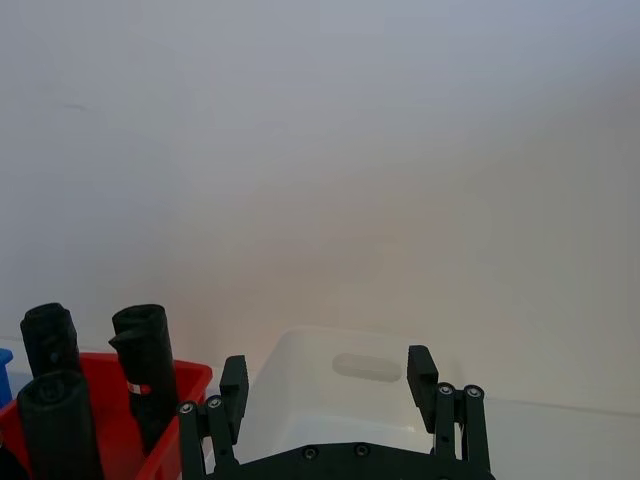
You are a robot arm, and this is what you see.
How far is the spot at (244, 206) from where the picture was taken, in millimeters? It's roughly 485 millimeters from the lens.
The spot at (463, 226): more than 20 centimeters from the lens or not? yes
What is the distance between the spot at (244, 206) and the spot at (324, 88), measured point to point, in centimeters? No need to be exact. Estimated: 17 centimeters.
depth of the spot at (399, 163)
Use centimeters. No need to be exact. The depth is 44 centimeters.
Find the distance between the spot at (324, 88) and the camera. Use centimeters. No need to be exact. Roughly 43 centimeters.
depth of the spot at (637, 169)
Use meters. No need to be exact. Its depth is about 0.41 meters.
